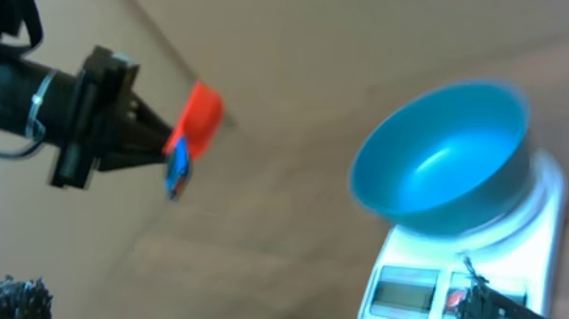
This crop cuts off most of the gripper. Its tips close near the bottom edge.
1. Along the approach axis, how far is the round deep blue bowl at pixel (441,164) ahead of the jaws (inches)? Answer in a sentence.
The along-axis distance from the fingertips to the round deep blue bowl at pixel (441,164) works out to 13.1 in.
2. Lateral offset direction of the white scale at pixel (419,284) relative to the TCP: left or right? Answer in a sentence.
With respect to the fingers, the white scale at pixel (419,284) is located on the right.
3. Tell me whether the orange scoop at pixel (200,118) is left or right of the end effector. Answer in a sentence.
To bring the tool in line with the orange scoop at pixel (200,118), nudge it left.
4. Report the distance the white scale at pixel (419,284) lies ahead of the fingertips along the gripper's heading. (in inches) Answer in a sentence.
The forward offset of the white scale at pixel (419,284) from the gripper's fingertips along the tool axis is 9.0 in.
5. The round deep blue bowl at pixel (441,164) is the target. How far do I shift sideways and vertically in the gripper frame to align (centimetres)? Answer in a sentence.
In the gripper's own frame, pointing the fingers straight at the round deep blue bowl at pixel (441,164) calls for a shift of 19.4 cm to the right and 12.8 cm down.
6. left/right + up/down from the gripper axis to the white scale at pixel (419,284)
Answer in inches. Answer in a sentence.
Aligning the claw with the white scale at pixel (419,284) in the gripper's own frame takes 5.8 in to the right and 7.8 in down.
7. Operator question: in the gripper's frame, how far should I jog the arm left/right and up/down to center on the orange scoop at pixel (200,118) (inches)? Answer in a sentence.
In the gripper's frame, pointing the fingers straight at the orange scoop at pixel (200,118) calls for a shift of 1.7 in to the left and 1.5 in down.
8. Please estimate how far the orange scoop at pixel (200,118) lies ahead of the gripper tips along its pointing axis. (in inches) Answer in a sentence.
The fingertips would come level with the orange scoop at pixel (200,118) after a forward move of 8.9 in.
